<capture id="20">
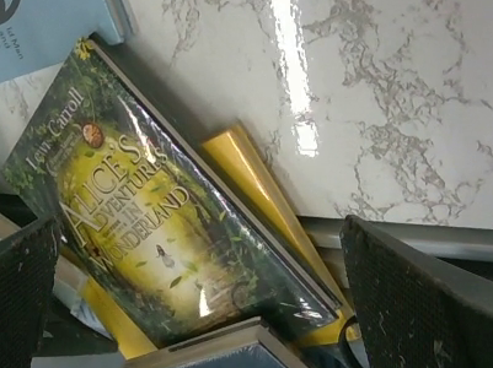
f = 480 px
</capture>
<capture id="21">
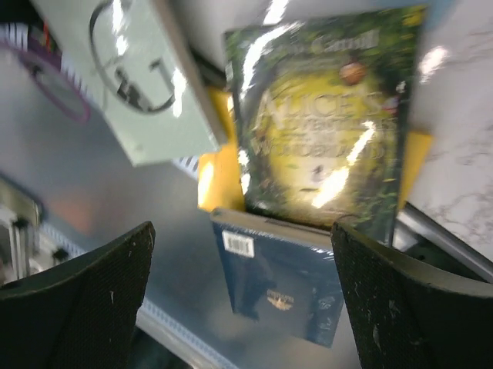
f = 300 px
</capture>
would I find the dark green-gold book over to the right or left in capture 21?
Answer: Right
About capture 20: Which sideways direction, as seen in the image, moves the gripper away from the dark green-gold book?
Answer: Right
